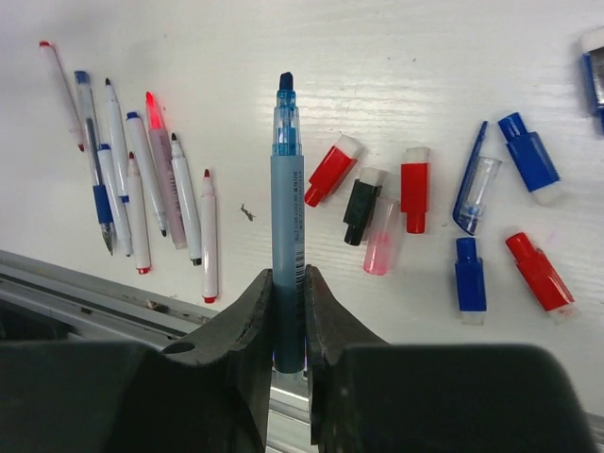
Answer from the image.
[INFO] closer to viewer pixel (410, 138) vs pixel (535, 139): pixel (535, 139)
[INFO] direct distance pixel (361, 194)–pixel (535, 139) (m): 0.076
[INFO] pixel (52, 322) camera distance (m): 0.347
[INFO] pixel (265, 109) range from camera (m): 0.213
